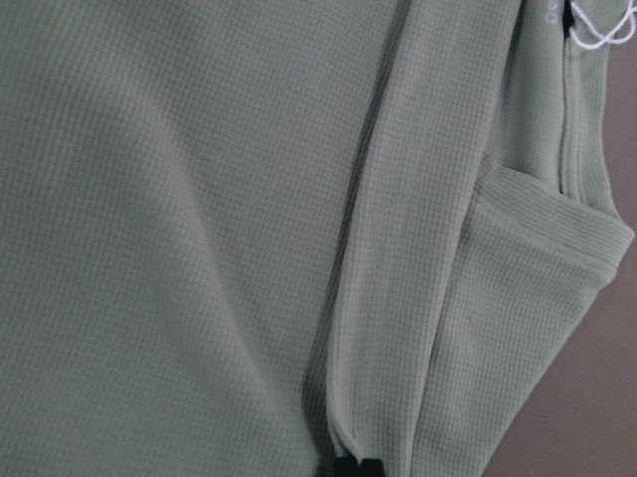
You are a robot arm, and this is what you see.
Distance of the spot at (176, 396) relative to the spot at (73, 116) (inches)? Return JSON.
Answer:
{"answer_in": 3.8}
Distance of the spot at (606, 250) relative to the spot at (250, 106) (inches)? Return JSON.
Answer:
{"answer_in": 5.9}
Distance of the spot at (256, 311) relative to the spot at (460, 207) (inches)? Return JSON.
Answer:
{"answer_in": 3.4}
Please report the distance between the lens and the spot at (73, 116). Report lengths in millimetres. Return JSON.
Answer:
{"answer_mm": 142}
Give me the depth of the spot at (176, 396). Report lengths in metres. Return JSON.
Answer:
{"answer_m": 0.154}
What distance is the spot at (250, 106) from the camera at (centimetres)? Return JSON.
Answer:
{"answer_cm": 16.1}
